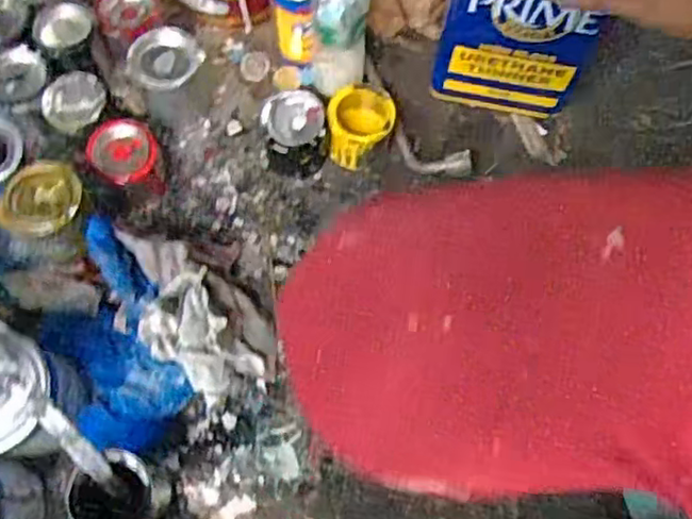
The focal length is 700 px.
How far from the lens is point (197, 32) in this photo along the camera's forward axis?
0.855 meters

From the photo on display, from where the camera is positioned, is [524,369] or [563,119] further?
[563,119]

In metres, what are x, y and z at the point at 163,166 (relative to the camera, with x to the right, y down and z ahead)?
(-0.212, -0.108, 0.809)

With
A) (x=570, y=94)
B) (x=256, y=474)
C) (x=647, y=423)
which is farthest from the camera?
(x=570, y=94)

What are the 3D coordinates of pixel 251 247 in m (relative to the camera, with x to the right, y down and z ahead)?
(-0.107, -0.014, 0.795)

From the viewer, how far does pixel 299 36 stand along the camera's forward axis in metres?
0.807

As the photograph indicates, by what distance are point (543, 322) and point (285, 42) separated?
571 millimetres

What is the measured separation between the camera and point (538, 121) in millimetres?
846

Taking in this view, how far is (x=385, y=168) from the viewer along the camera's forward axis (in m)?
0.819

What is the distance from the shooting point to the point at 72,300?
28.89 inches

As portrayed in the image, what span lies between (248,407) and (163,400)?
0.290 feet

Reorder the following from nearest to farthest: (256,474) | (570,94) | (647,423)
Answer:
1. (647,423)
2. (256,474)
3. (570,94)

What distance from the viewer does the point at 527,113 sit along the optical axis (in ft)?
2.770

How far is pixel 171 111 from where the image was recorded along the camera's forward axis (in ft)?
2.706

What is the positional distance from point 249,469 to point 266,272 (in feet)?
0.697

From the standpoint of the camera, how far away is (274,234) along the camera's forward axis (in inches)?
31.60

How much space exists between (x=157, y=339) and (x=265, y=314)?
0.125m

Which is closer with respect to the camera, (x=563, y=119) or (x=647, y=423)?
(x=647, y=423)

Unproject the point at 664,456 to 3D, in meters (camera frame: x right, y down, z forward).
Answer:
(0.151, 0.094, 0.330)

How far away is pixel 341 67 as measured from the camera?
0.820 metres

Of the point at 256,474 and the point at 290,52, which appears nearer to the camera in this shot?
the point at 256,474

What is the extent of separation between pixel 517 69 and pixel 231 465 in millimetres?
524

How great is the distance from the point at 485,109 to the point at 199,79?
350 mm
